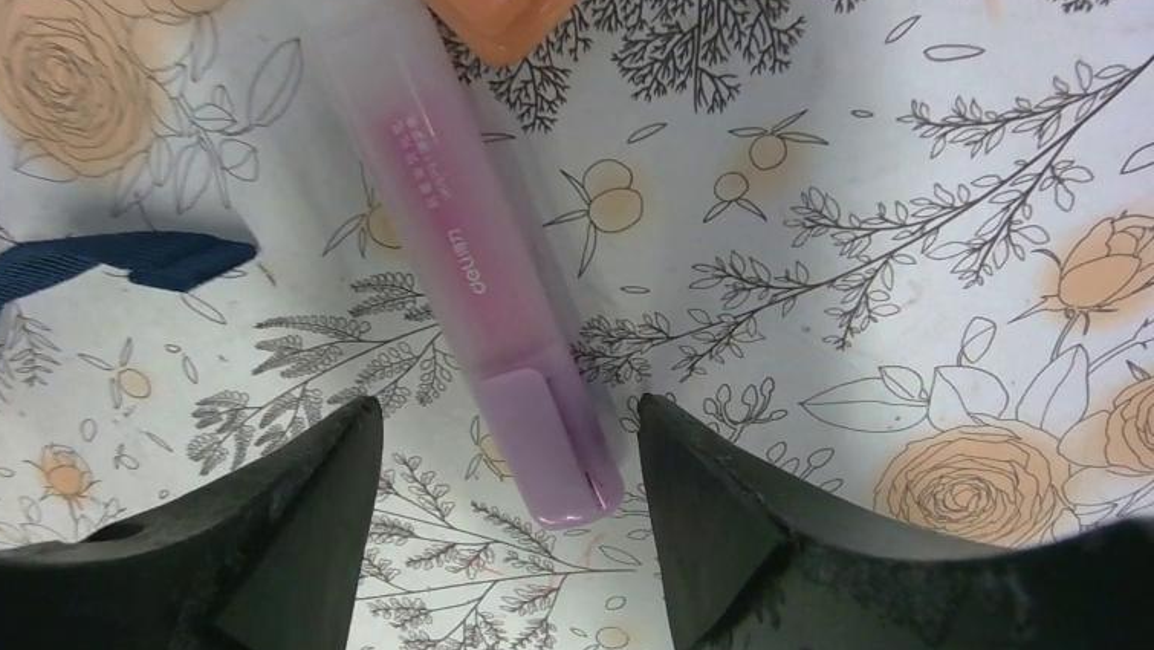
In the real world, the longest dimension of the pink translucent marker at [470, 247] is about 11 cm.
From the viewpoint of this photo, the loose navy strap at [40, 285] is 16 cm away.
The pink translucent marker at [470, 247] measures 2 cm across.
